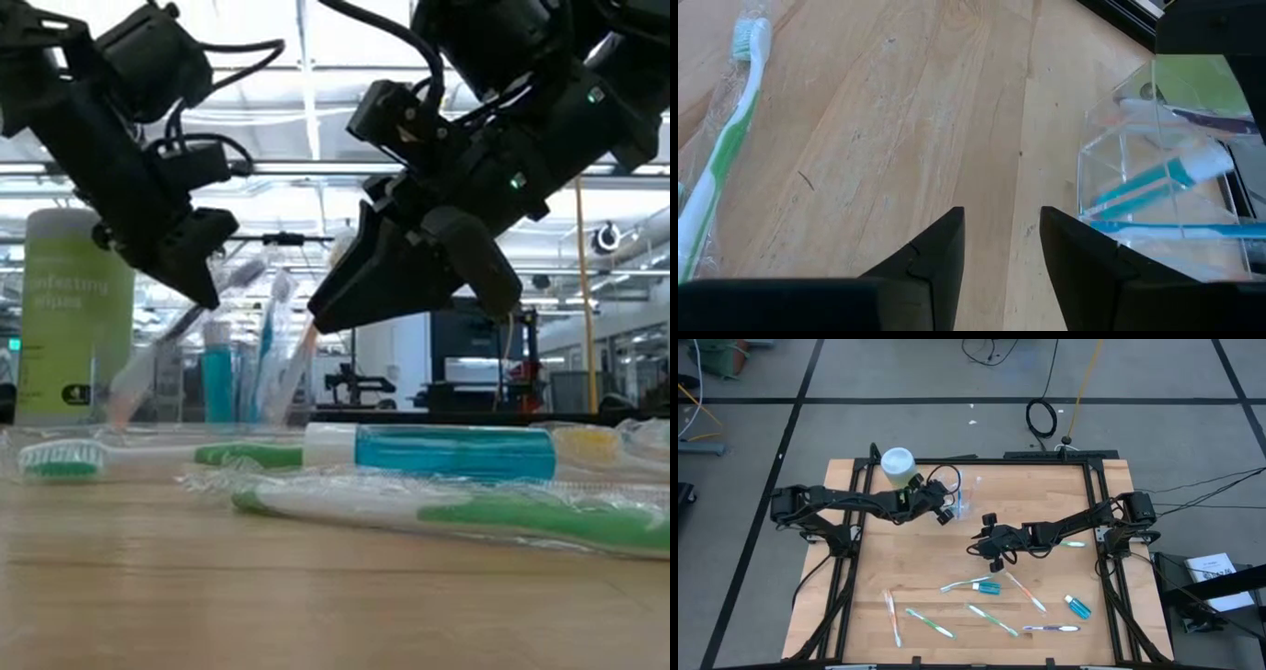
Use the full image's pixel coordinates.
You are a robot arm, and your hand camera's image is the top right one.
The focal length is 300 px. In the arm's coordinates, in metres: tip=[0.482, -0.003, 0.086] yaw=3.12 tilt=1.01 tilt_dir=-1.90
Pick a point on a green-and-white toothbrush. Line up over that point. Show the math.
Green-and-white toothbrush: at (724, 158)
Where the gripper would land: (930, 268)
Offset right in the picture ≈ -0.113 m
Offset up in the picture ≈ 0.038 m
Picture right, in the arm's axes = (cos(yaw), sin(yaw)) = (cos(3.12), sin(3.12)) = (-1.000, 0.022)
Picture up, in the arm's axes = (-sin(yaw), cos(yaw)) = (-0.022, -1.000)
Move = offset right * picture right + offset up * picture up = -0.113 * (-1.000, 0.022) + 0.038 * (-0.022, -1.000) = (0.112, -0.040) m
Target = tip + move = (0.482, -0.003) + (0.112, -0.040) = (0.594, -0.043) m
Distance to move = sqrt(0.112^2 + (-0.040)^2) = 0.119 m
Already lined up (within 0.02 m)? 0.119 >= 0.02, so no
